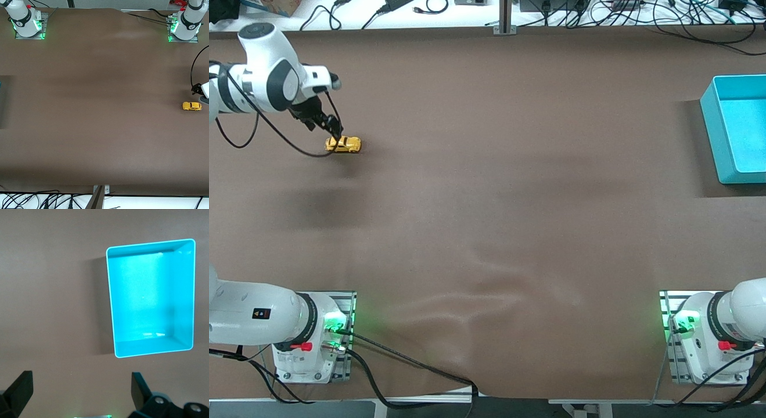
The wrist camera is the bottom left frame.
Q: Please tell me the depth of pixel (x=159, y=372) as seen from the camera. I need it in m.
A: ~0.651 m.
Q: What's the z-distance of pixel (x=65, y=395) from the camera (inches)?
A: ~25.2 in.
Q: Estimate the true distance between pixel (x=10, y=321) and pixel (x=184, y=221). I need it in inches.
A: ~26.1 in.
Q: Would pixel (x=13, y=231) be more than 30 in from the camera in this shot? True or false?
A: False.
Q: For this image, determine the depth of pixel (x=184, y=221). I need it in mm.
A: ~547 mm.
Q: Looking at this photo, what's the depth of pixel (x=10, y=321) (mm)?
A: ~567 mm.
